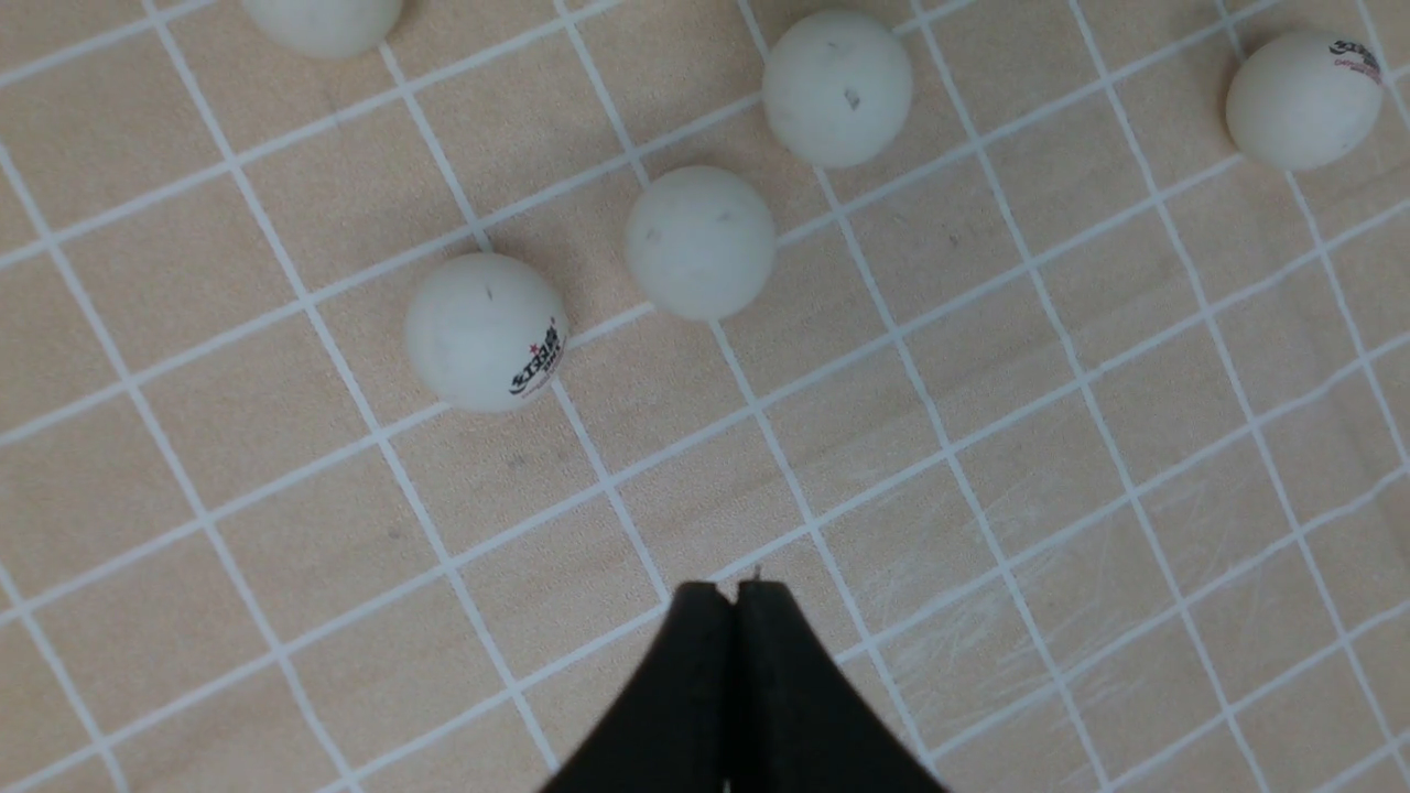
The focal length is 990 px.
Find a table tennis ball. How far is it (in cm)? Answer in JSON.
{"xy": [487, 321], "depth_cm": 23.4}
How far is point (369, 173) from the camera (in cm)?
26.4
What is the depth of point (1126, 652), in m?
0.312
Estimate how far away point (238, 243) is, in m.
0.258
